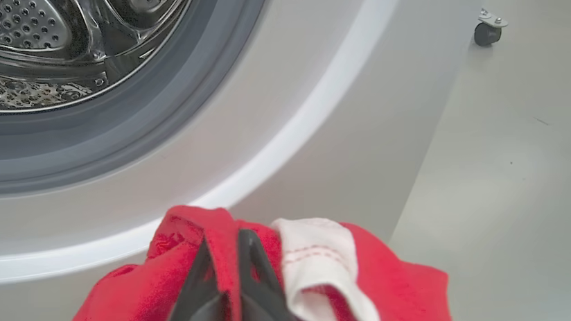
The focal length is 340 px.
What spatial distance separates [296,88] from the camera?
238 millimetres

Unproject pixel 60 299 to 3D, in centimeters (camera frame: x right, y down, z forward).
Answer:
(-19.1, 11.7, 25.3)

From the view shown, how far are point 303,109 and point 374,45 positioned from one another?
5.9 cm

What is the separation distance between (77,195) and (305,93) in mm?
177

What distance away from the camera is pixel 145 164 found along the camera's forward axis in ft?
0.769

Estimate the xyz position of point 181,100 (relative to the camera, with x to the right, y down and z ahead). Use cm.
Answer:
(-6.8, -4.0, 22.3)

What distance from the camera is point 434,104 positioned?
0.285 m

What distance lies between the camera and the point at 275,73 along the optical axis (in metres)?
0.230

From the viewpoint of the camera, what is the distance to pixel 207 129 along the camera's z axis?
23.9 centimetres

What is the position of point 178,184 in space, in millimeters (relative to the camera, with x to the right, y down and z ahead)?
(-84, 18, 258)

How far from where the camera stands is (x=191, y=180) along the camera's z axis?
26.1 cm

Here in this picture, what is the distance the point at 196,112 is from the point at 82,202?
10.9 centimetres

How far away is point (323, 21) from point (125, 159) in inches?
6.17

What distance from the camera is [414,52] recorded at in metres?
0.244

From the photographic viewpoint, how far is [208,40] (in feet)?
0.672

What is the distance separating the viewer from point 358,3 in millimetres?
212

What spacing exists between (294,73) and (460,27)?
0.110 metres

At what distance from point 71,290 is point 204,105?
193 millimetres
